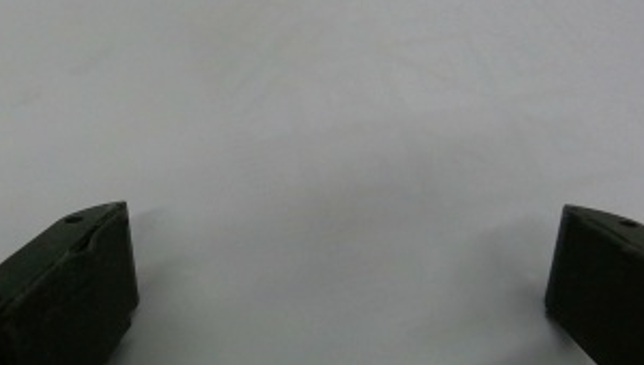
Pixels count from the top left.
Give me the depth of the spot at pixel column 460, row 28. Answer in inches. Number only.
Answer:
5.9
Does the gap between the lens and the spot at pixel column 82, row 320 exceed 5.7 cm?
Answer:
yes
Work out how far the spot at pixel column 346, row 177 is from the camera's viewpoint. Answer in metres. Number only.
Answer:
0.124
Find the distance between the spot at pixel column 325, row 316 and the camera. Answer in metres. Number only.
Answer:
0.107
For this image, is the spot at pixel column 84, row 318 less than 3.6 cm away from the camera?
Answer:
no
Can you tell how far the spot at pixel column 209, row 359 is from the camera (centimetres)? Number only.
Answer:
10.1
